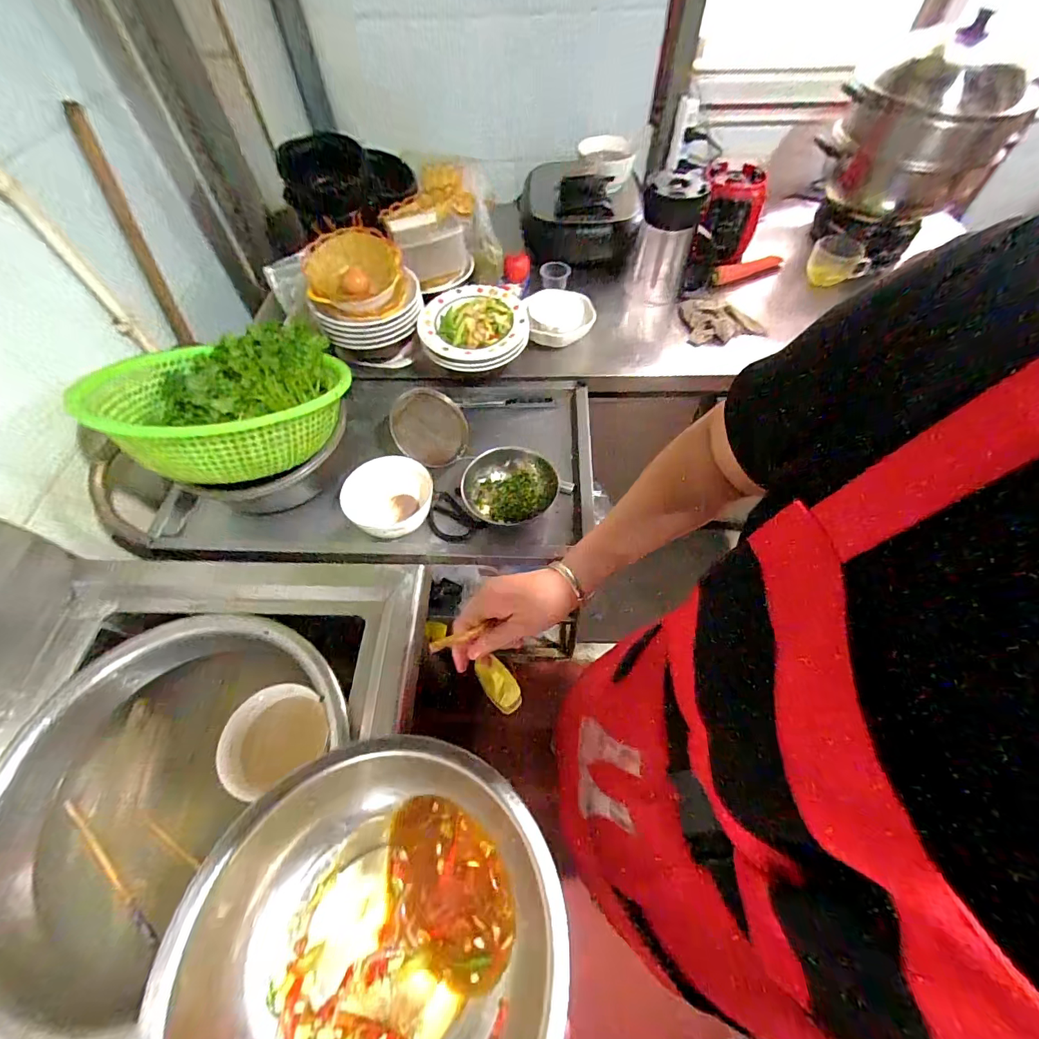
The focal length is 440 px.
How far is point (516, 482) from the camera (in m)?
0.767
